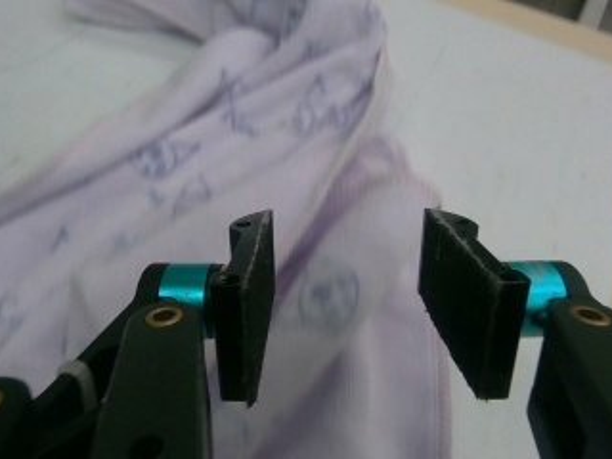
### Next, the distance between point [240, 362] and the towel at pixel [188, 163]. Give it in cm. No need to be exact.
It's about 15 cm.

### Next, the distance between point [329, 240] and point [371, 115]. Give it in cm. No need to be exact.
It's about 8 cm.

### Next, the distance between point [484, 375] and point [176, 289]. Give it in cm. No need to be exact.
It's about 6 cm.

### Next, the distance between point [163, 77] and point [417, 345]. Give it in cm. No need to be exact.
It's about 20 cm.

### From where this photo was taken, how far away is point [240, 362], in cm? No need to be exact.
The camera is 7 cm from point [240, 362].

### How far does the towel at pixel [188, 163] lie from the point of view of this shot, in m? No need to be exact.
That's 0.20 m.

